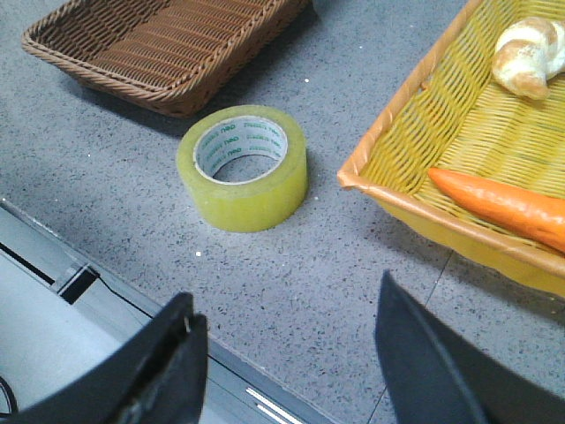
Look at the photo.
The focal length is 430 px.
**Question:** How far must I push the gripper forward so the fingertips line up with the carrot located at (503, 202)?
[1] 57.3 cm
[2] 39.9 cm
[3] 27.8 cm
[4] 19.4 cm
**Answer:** [4]

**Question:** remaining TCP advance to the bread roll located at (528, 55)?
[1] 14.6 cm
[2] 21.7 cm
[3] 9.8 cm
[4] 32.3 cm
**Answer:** [4]

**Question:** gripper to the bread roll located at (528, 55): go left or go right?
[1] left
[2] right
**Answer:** [2]

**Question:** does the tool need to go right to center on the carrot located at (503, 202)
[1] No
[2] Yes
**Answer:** [2]

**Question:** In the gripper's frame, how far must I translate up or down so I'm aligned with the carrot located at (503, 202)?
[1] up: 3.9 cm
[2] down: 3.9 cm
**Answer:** [2]

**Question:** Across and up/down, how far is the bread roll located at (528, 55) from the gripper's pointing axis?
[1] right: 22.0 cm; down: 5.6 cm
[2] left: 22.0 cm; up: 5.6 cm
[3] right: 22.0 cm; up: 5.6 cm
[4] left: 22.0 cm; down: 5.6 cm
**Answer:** [3]

